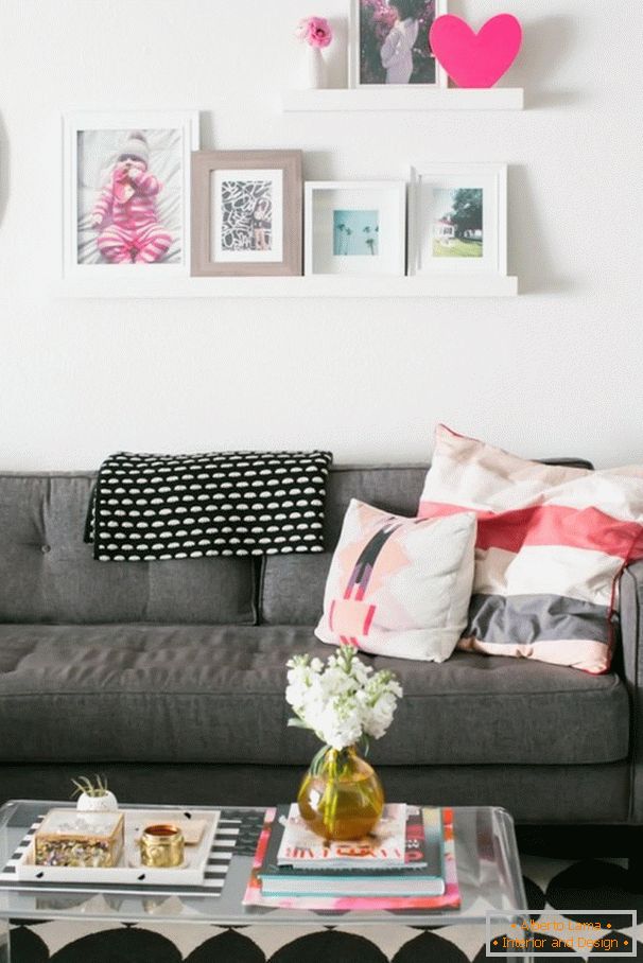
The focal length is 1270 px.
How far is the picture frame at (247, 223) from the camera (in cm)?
337.5
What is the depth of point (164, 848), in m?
1.82
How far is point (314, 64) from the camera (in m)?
3.32
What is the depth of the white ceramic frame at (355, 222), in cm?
335.2
